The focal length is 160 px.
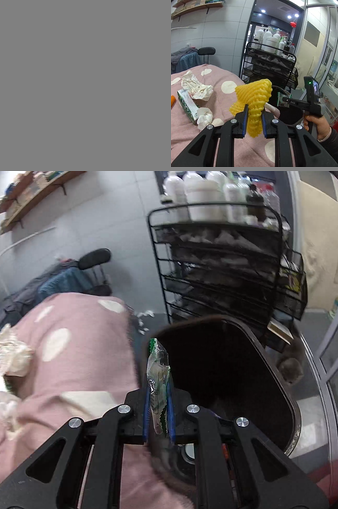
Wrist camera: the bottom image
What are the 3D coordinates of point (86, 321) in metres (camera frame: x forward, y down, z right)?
(0.277, -0.035, -0.156)

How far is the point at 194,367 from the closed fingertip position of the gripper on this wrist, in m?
0.287

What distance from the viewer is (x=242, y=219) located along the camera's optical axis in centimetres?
35.0

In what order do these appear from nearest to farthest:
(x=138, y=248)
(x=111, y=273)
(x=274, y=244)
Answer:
(x=274, y=244), (x=138, y=248), (x=111, y=273)

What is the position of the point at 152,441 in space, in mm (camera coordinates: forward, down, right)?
(166, 125, -19)

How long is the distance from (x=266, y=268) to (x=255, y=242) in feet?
0.264

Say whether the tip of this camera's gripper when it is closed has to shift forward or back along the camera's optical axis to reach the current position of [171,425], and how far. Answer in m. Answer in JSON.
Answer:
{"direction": "back", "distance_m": 0.057}

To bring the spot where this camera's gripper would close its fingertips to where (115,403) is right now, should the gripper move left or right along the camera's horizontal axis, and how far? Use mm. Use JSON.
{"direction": "left", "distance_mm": 50}

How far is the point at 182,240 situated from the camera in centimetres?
47.4

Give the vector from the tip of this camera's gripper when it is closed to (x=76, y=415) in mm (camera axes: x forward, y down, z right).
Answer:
(7, 46, -89)

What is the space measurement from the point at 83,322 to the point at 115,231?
1061 mm

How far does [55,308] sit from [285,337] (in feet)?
2.106

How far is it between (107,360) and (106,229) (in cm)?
118.4

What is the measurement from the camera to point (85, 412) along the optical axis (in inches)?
5.38

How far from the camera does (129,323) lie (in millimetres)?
384

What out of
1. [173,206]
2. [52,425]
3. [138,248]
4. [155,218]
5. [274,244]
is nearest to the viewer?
[52,425]

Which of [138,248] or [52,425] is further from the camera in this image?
[138,248]

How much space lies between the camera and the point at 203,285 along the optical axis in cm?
55.3

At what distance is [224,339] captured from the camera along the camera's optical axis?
33.9 centimetres

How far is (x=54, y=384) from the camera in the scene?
0.170 metres

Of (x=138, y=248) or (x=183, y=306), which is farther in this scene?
(x=138, y=248)

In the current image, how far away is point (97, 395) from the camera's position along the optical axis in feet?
0.519

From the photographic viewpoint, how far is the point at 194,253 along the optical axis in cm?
50.0

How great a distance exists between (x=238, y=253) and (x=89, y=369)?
0.460 m

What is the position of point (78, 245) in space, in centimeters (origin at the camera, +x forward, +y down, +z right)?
(102.0, -81.1, -74.7)

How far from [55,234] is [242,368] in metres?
1.647

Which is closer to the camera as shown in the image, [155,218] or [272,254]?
[272,254]
